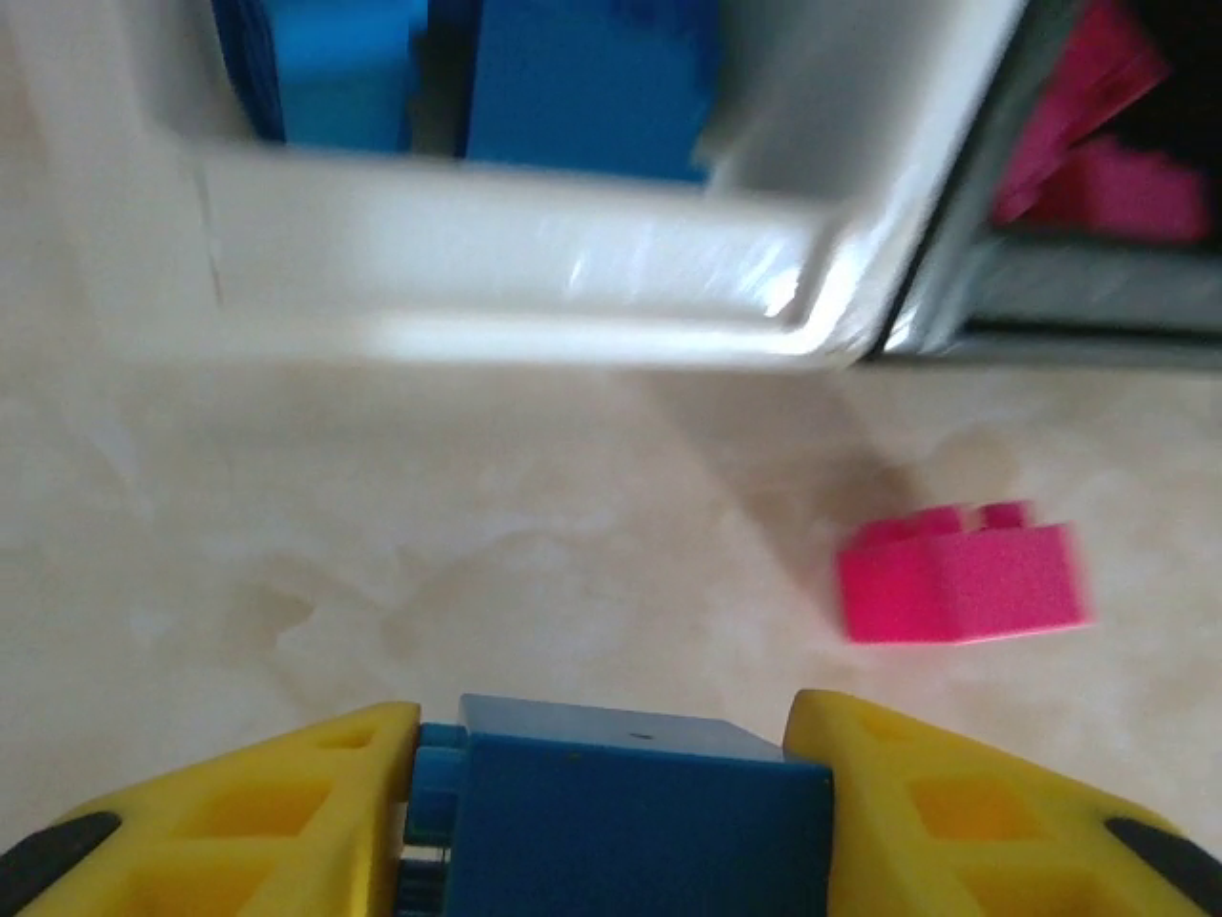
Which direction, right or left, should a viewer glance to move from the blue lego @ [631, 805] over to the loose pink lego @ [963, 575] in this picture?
right
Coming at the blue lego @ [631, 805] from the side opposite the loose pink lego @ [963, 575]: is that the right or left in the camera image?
left
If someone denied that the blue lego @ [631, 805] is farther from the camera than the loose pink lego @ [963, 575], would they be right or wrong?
right
